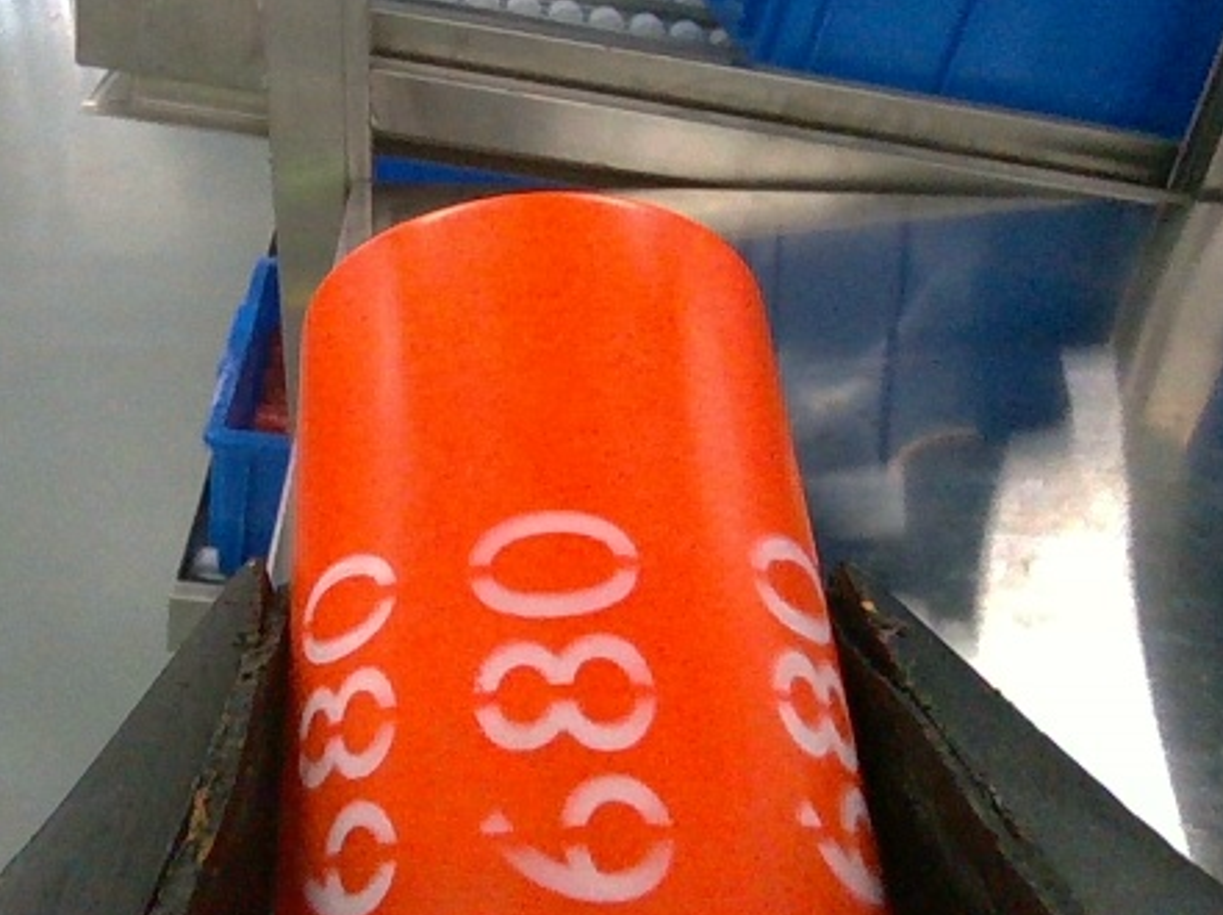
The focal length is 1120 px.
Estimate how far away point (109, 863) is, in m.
0.065
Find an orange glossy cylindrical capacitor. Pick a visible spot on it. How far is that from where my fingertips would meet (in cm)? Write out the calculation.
Where the fingertips would meet: pixel (550, 609), depth ~ 10.0 cm
Orange glossy cylindrical capacitor: pixel (575, 777), depth ~ 7.0 cm
Ahead = object depth - fingertip depth = 7.0 - 10.0 = -3.0 cm
Right of the fingertips ~ -0.1 cm
Down from the fingertips ~ 0.4 cm
Total distance = sqrt(ahead**2 + right**2 + down**2) = sqrt((-3.0)**2 + (-0.1)**2 + 0.4**2) = 3.0 cm
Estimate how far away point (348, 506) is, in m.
0.086
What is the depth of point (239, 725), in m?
0.073
